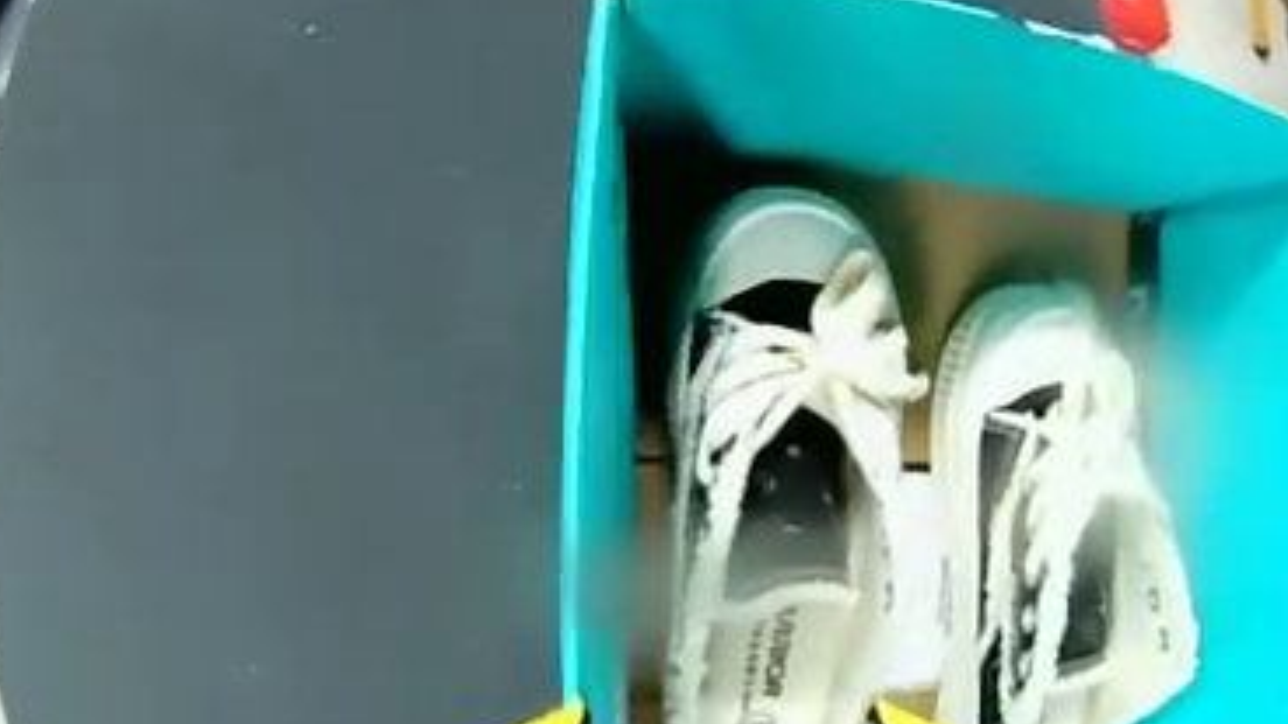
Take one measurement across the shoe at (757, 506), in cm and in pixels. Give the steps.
Actual size ≈ 7.1 cm
Endpoints: (676, 493), (883, 527)
Size in pixels = √((883 - 676)² + (527 - 493)²) = 210 px
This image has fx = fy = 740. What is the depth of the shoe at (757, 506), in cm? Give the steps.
Distance from the camera = focal length × actual size / size in pixels = 740 × 7.1 / 210 = 25.0 cm
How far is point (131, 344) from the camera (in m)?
0.279
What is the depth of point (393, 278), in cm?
30.1
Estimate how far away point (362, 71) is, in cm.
28.8
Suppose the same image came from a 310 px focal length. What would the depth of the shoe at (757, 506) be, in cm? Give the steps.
Distance from the camera = focal length × actual size / size in pixels = 310 × 7.1 / 210 = 10.5 cm
